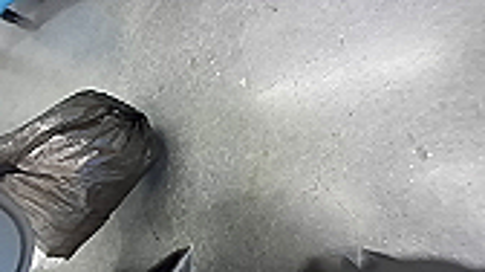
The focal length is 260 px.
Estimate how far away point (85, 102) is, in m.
0.50
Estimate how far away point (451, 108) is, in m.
0.39
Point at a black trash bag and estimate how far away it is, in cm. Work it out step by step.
Position in the image: (79, 157)
Edge pixels: (46, 113), (111, 209)
Size in pixels = √((111 - 46)² + (209 - 113)²) = 116 px
Physical size ≈ 21.8 cm
Depth = focal length × physical size / size in pixels = 260 × 21.8 / 116 = 48.9 cm
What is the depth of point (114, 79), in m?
0.85
